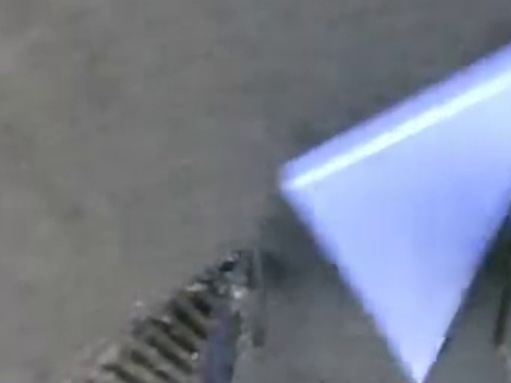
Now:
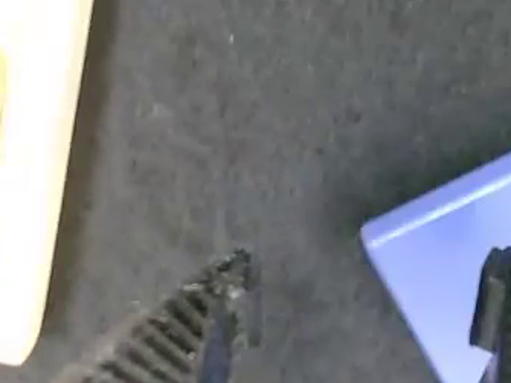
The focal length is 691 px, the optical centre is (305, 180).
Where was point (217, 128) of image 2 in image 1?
[62, 76]
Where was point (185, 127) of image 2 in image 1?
[25, 76]
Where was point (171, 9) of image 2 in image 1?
out of view
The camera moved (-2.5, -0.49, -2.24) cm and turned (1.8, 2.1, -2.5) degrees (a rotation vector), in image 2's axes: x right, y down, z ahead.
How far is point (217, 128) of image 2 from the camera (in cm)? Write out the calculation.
Match in image 1: (62, 76)
Lens distortion: small
With the camera's turn undone = (62, 76) rotated by (-1.8, -2.1, 2.5) degrees = (39, 86)
Shift in x = 39 − 217 = -178 px
Pixels from centre = 39 − 305 = -266 px
Depth = (focal length × move right − pixels from centre × move ahead) ÷ shift = (691 × (-2.5) − (-266) × (-2.24)) ÷ (-178) = (-1727.5 − 595.84) ÷ (-178) = -2323.34 ÷ (-178) = 13.1 cm
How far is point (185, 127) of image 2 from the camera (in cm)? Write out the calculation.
Match in image 1: (25, 76)
Lens distortion: small
With the camera's turn undone = (25, 76) rotated by (-1.8, -2.1, 2.5) degrees = (1, 84)
Shift in x = 1 − 185 = -184 px
Pixels from centre = 1 − 305 = -304 px
Depth = (focal length × move right − pixels from centre × move ahead) ÷ shift = (691 × (-2.5) − (-304) × (-2.24)) ÷ (-184) = (-1727.5 − 680.96) ÷ (-184) = -2408.46 ÷ (-184) = 13.1 cm
